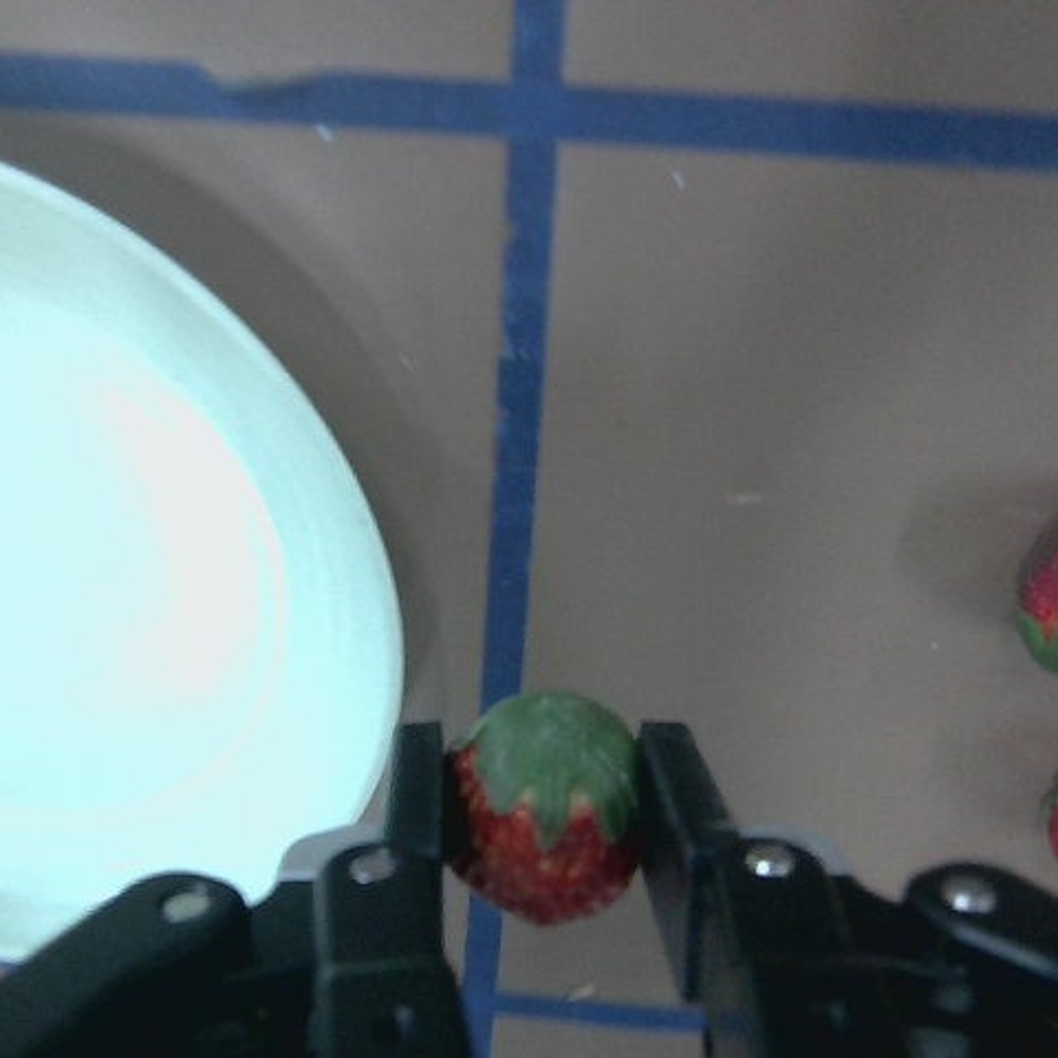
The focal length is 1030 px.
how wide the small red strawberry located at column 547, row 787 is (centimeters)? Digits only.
2.4
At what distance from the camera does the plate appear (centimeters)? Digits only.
24.3
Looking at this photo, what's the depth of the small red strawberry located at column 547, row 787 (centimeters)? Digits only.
14.2
